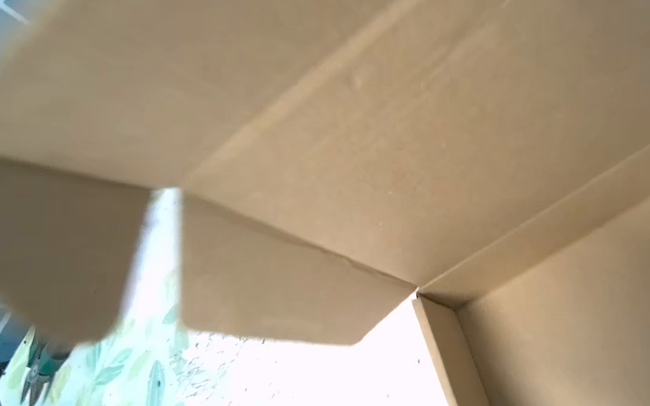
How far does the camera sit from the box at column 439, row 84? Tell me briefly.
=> About 3.3 in from the camera.
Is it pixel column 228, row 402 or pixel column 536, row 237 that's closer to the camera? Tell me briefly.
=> Should be pixel column 536, row 237.
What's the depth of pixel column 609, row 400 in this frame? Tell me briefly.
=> I'd estimate 6.4 in.
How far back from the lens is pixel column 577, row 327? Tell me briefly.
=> I'd estimate 7.2 in.
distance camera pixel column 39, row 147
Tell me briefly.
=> Around 3.0 in.
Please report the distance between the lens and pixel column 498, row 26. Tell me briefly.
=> The camera is 3.0 in from pixel column 498, row 26.
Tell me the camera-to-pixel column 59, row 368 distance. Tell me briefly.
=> Approximately 19.7 in.
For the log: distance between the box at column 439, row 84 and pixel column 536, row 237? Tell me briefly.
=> My estimate is 5.3 in.
